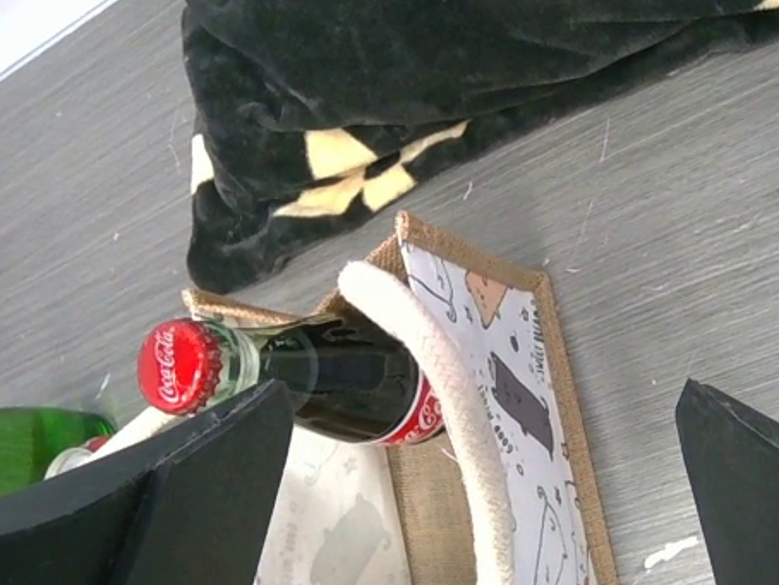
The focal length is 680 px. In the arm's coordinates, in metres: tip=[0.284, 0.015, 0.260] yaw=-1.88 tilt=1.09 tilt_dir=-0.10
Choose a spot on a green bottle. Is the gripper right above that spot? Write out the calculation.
Green bottle: at (4, 446)
Spot straight below the gripper: (654, 420)
Gap right in the image: about -0.417 m
Gap up in the image: about -0.013 m
Image right, in the arm's axes = (cos(yaw), sin(yaw)) = (cos(-1.88), sin(-1.88)) = (-0.304, -0.953)
Image up, in the arm's axes = (-sin(yaw), cos(yaw)) = (0.953, -0.304)
Move = gap right * image right + gap up * image up = -0.417 * (-0.304, -0.953) + (-0.013) * (0.953, -0.304) = (0.114, 0.401) m
Target = tip + move = (0.284, 0.015) + (0.114, 0.401) = (0.398, 0.416) m
Length of the move = sqrt(0.114^2 + 0.401^2) = 0.417 m
Lined up (within 0.02 m)? 0.417 >= 0.02, so no
